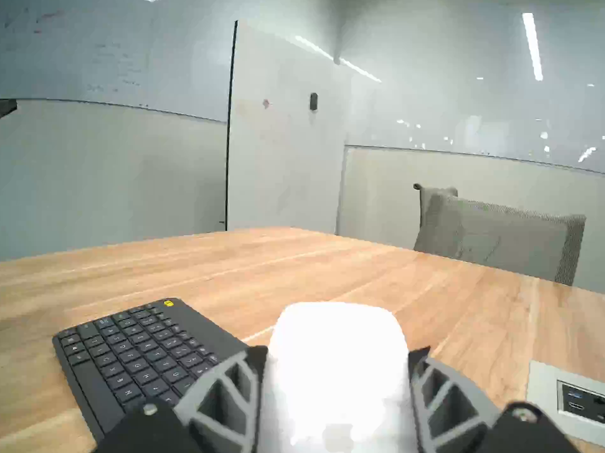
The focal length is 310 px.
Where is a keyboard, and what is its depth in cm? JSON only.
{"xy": [128, 358], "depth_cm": 24.1}
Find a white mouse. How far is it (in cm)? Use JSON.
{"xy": [336, 419], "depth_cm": 9.3}
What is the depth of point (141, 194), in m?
1.766
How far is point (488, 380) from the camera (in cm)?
29.7
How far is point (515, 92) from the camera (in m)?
2.093
